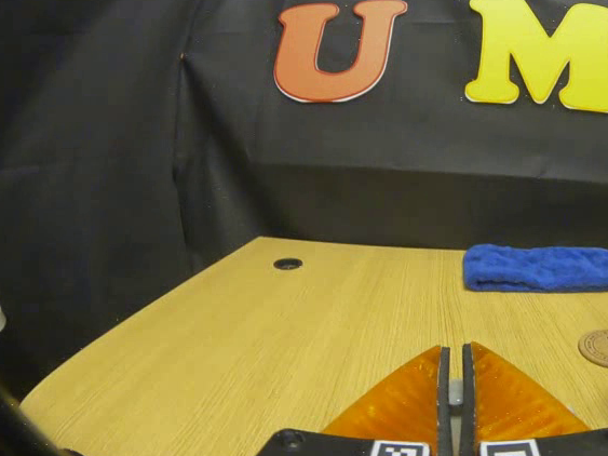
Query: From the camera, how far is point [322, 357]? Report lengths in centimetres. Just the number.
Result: 35.4
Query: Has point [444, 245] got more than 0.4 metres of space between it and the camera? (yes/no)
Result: Yes
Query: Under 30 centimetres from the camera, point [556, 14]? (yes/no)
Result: No
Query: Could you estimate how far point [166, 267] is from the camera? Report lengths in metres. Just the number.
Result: 0.827
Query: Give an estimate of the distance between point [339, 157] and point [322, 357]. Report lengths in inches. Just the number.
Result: 18.5
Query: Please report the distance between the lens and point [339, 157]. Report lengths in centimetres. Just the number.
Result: 69.4
